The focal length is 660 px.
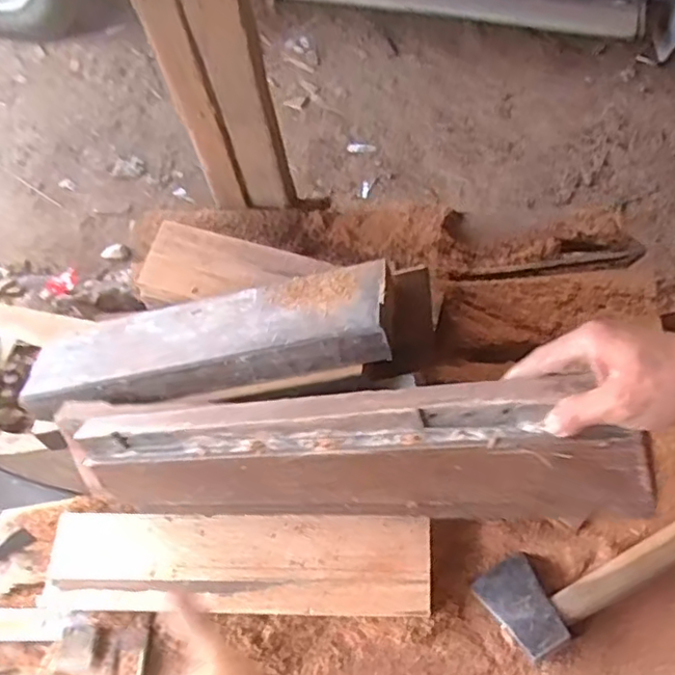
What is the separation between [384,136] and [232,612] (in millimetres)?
1709

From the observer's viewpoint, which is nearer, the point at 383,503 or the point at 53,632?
the point at 383,503

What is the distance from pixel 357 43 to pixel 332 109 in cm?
26.0

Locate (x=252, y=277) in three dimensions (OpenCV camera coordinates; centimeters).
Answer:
(-12.0, -7.8, 98.9)

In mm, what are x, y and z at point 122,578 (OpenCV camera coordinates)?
(-246, 282, 743)

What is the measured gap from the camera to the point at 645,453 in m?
0.444

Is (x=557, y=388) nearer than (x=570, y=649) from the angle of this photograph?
Yes

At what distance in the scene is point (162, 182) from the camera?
2093 mm

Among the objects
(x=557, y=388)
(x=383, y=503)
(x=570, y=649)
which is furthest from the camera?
(x=570, y=649)

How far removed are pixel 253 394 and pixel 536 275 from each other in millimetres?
489

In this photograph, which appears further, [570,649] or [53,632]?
[53,632]

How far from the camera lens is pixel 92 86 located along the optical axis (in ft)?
7.612

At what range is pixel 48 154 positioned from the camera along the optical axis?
7.177 feet

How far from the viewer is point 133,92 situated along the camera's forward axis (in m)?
2.372

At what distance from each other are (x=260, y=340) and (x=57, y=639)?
0.435 m

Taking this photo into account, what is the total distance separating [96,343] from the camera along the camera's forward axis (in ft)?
2.802

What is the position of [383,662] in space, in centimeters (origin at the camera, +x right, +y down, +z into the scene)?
(5.2, 36.5, 69.0)

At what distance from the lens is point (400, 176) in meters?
2.073

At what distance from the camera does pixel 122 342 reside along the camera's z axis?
0.839 metres

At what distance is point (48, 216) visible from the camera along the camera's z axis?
2.117 metres

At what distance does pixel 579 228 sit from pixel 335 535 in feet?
2.202

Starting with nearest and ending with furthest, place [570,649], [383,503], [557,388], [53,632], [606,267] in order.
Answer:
1. [557,388]
2. [383,503]
3. [570,649]
4. [53,632]
5. [606,267]

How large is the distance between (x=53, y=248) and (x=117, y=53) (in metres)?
0.710
